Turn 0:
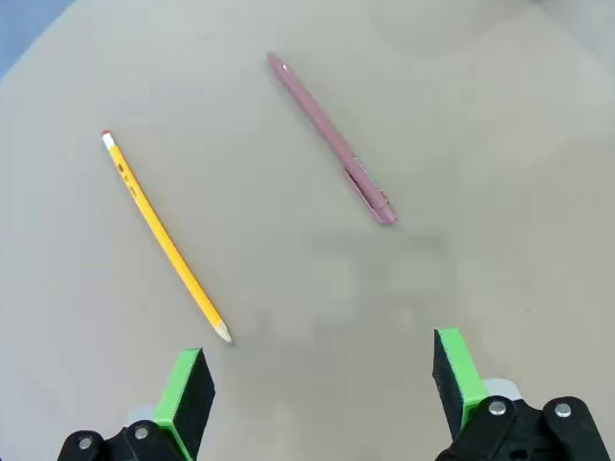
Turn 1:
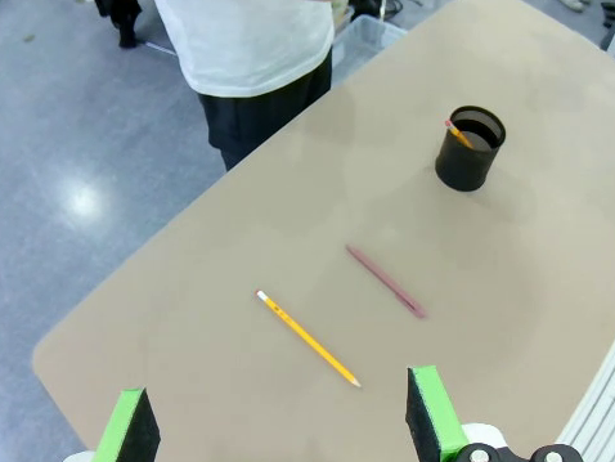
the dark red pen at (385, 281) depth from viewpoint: 24.2 in
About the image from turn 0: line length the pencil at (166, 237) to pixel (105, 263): 2.3 in
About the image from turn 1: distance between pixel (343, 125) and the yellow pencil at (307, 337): 13.8 in
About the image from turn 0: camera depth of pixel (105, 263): 11.0 in
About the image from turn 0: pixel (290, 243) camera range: 10.1 in
